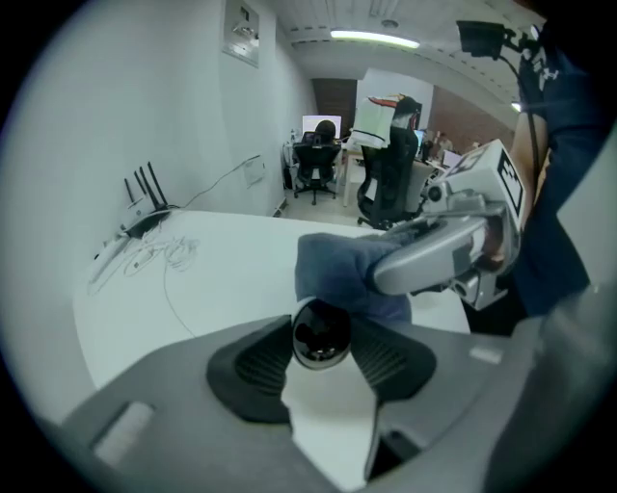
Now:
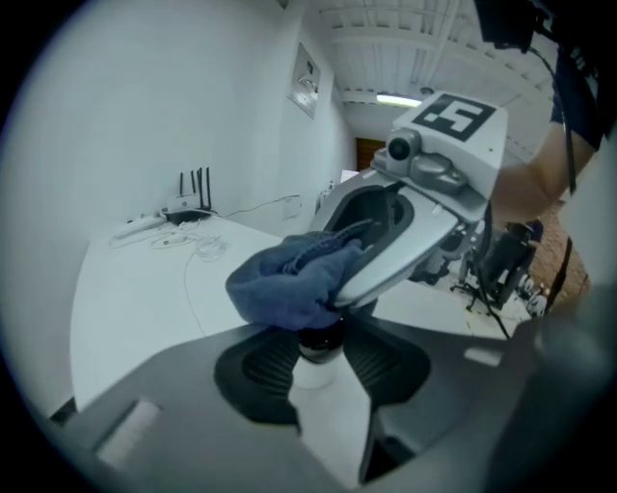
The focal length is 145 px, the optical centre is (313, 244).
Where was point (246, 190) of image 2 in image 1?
[199, 167]
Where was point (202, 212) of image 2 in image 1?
[160, 213]
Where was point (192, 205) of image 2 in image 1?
[146, 211]
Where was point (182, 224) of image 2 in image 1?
[145, 235]
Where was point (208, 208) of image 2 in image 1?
[164, 205]
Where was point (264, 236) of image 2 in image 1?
[231, 218]
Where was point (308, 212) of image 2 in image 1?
[274, 170]
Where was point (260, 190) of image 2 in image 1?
[215, 162]
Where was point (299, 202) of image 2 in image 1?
[261, 163]
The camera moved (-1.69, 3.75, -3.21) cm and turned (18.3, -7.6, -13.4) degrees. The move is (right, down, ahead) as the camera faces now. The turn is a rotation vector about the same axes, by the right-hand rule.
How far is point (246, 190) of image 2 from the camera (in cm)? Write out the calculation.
In image 1: (199, 167)
Lens distortion: too large to triangulate
Depth: about 103.0 cm
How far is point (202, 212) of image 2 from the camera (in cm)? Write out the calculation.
In image 1: (160, 213)
Lens distortion: too large to triangulate
Depth: about 53.2 cm
